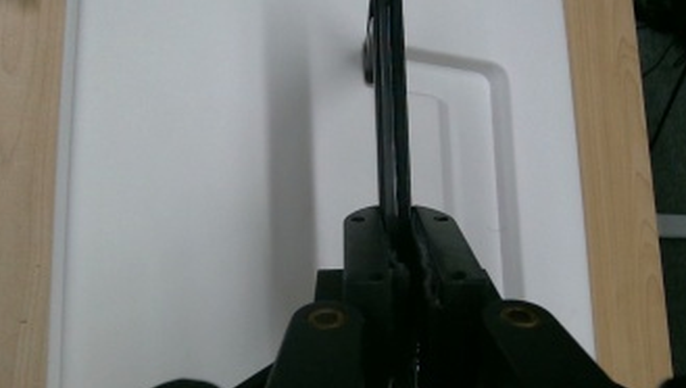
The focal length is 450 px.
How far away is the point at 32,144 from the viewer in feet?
0.82

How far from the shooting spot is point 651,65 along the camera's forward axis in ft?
4.34

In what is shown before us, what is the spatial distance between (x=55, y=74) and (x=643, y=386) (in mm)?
480

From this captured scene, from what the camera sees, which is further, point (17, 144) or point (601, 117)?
point (601, 117)

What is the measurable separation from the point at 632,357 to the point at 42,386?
1.371 ft

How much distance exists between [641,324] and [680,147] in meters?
1.25

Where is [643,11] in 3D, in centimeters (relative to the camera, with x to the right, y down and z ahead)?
(89.3, -54.2, 133.0)

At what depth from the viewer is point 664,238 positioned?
4.104 ft

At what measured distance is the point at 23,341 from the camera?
234 mm

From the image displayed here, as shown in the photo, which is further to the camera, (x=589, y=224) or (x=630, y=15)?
(x=630, y=15)

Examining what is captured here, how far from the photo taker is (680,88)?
1.35 meters

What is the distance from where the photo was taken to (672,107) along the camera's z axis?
132.8 centimetres

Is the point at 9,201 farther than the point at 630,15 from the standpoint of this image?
No

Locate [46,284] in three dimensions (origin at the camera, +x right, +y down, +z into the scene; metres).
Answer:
(-0.156, 0.048, 0.241)

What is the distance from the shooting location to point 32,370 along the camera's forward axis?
0.766 ft

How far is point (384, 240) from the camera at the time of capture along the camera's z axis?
0.309 feet
